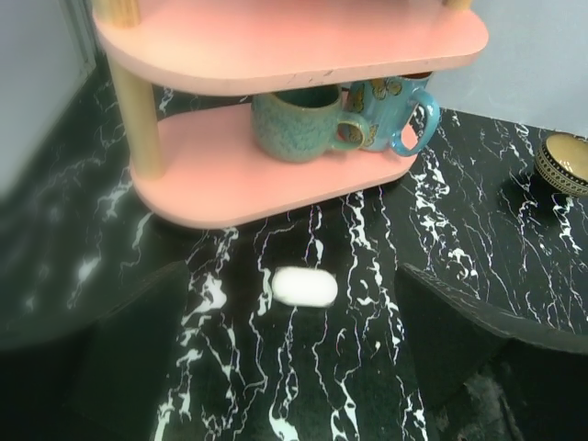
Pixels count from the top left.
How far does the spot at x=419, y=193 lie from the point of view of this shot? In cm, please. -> 50.0
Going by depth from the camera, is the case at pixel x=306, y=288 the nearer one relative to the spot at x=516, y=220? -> Yes
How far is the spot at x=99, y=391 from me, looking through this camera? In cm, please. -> 8.2
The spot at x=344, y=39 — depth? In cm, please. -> 31.1
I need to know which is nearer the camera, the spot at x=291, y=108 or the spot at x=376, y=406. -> spot at x=376, y=406
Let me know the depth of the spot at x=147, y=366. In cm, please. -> 10.9
